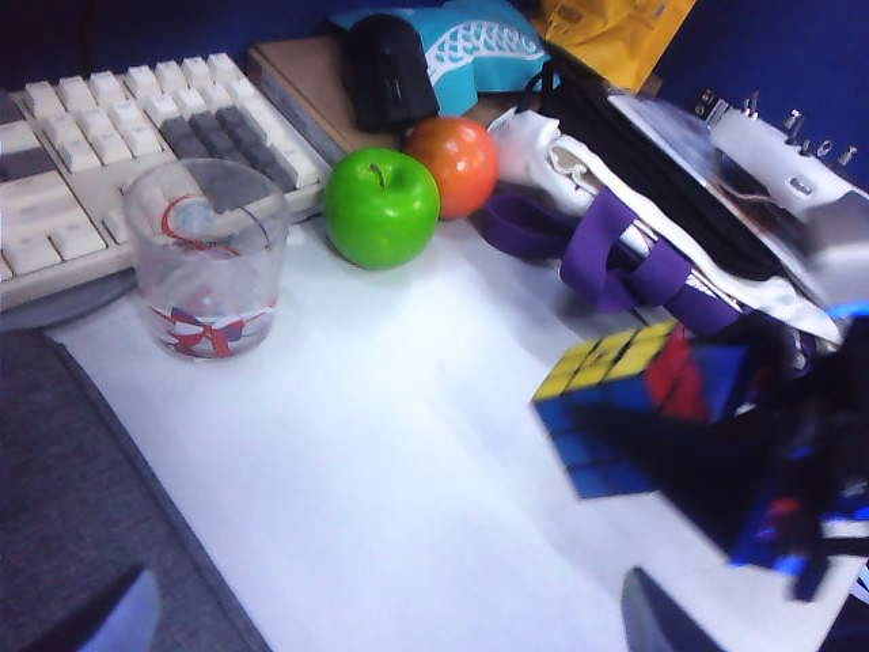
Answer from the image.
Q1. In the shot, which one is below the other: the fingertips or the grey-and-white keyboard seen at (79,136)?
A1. the fingertips

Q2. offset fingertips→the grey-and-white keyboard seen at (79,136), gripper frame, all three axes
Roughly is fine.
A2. left 8 in; up 0 in; forward 12 in

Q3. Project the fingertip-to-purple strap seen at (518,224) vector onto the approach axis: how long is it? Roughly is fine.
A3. 15 in

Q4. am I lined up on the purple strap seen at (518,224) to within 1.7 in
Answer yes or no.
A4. no

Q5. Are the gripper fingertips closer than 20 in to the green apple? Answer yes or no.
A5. yes

